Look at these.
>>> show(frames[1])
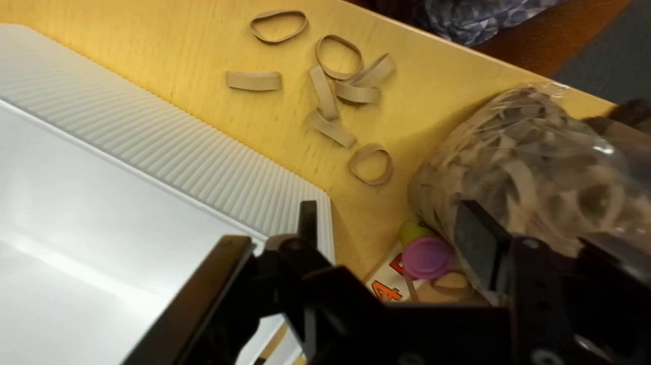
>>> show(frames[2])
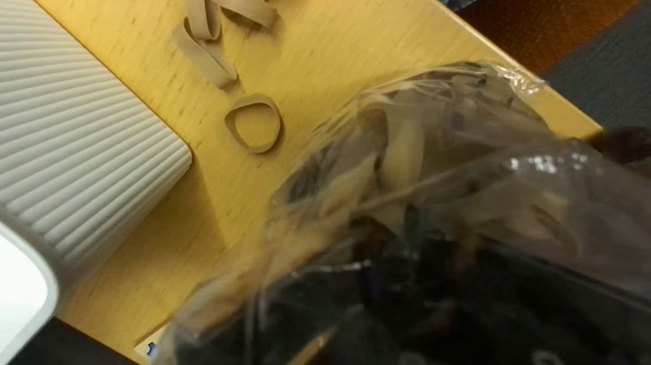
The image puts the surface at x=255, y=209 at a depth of 31.7 cm.
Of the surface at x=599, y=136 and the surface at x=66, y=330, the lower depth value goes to the surface at x=599, y=136.
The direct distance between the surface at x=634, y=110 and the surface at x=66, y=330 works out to 122.9 cm.
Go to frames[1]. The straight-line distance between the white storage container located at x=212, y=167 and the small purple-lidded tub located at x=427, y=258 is 23.3 cm.
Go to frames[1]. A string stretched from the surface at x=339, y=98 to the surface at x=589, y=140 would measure 21.3 cm.
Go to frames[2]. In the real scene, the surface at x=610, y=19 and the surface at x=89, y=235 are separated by 35.6 cm, point to point.
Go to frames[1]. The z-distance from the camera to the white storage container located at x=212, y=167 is 31.0 cm.
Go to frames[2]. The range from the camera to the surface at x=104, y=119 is 23.8 cm.
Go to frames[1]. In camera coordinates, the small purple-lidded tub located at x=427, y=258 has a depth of 38.9 cm.
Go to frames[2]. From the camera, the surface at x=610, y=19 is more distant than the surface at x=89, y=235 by 8.2 cm.
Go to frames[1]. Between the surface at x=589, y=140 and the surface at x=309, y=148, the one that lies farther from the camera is the surface at x=309, y=148.
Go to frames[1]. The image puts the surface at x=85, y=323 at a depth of 46.0 cm.
